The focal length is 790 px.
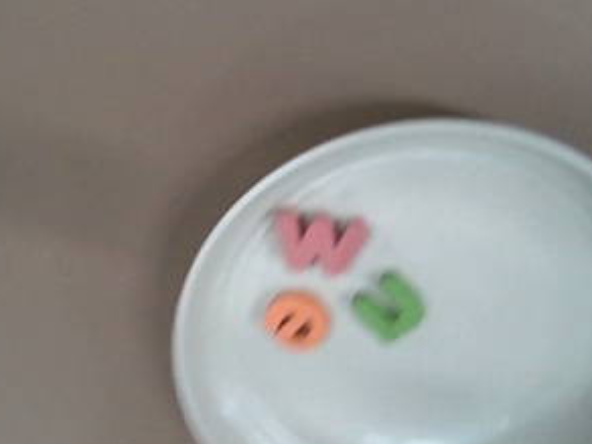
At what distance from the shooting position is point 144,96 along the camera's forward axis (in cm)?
29.8

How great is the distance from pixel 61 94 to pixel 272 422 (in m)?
0.16

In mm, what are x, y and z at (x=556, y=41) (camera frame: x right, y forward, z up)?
(91, 281, 63)

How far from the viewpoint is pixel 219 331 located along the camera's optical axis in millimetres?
322

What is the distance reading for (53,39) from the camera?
0.29m

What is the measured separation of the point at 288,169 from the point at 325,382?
0.11 m

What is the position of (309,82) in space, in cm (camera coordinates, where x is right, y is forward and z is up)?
(0.5, 29.2, 5.1)

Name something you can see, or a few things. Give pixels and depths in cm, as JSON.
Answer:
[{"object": "beige plate", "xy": [570, 396], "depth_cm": 32.8}]

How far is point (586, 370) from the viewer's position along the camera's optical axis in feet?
1.06

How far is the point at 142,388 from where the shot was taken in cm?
34.9

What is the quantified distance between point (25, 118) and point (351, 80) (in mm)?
126

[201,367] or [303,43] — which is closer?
[303,43]

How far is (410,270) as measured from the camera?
31.4 centimetres

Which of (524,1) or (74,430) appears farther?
(74,430)

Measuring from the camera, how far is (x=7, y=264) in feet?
1.08

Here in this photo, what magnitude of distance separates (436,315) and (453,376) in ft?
0.10

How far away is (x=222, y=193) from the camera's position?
311 millimetres

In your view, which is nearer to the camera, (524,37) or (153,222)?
(524,37)
